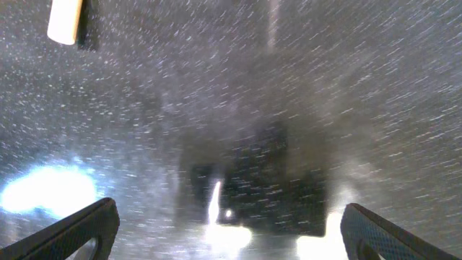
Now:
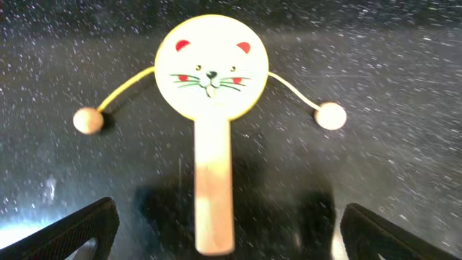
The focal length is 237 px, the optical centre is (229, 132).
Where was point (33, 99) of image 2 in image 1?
out of view
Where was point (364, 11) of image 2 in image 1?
out of view
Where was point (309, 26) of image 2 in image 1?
out of view
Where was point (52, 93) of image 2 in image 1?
out of view
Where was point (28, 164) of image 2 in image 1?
out of view
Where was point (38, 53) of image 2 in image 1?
out of view
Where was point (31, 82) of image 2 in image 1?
out of view
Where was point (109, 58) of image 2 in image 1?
out of view
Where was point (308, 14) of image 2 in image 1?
out of view
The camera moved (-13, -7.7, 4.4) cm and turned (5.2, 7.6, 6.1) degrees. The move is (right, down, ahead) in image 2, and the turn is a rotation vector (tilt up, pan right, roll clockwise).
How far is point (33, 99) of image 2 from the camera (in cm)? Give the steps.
Match in image 1: out of view, so can't triangulate
Estimated depth: about 11.6 cm
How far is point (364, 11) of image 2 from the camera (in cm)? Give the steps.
Match in image 1: out of view, so can't triangulate
Estimated depth: about 12.0 cm
